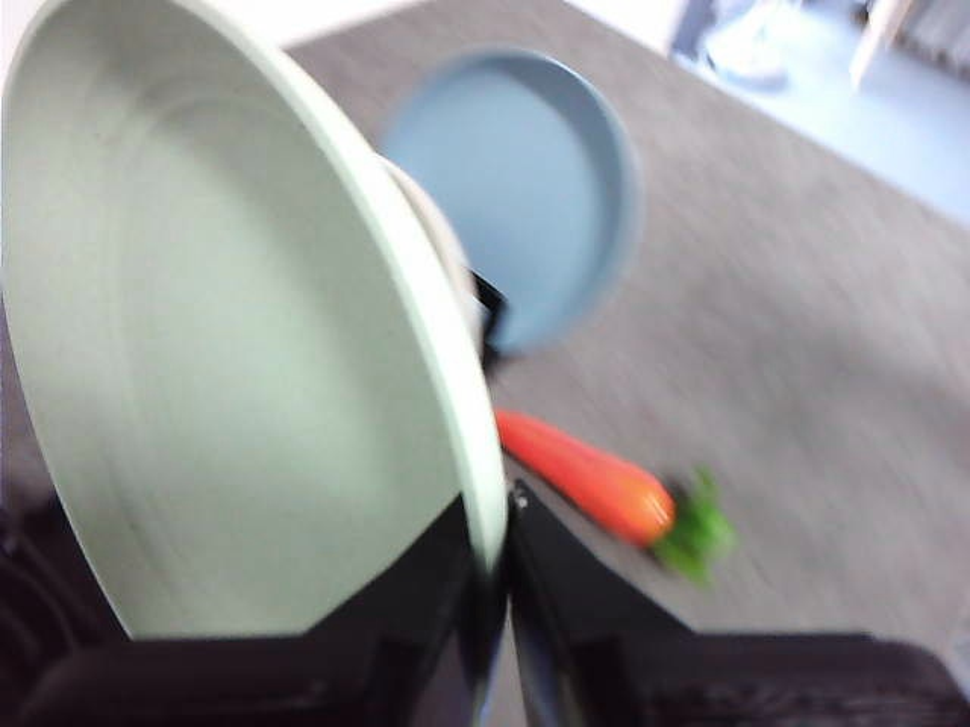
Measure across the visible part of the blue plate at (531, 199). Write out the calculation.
True size ~ 19.3 cm
Opposite edges: (458, 59), (592, 308)
Apparent size = sqrt((592 - 458)**2 + (308 - 59)**2) = 283 px
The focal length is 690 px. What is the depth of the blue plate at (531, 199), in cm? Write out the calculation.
Distance from the camera = focal length * true size / apparent size = 690 * 19.3 / 283 = 47.1 cm
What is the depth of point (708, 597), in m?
0.434
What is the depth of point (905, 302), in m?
0.644
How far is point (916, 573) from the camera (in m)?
0.467
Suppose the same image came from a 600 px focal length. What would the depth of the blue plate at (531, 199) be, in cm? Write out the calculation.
Distance from the camera = focal length * true size / apparent size = 600 * 19.3 / 283 = 40.9 cm
